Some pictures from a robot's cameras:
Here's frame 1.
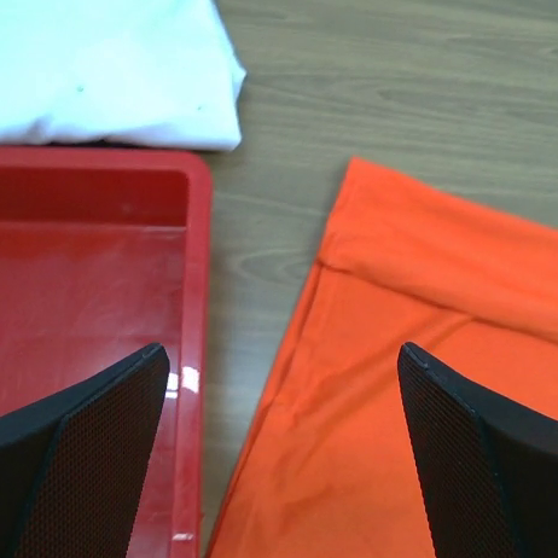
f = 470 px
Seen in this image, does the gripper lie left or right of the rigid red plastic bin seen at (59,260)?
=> right
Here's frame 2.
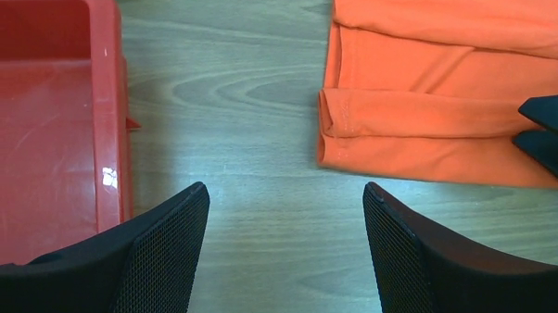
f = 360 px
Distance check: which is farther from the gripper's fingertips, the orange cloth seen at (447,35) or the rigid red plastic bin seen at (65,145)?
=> orange cloth
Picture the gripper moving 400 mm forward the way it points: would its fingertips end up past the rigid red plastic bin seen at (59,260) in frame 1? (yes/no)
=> Yes.
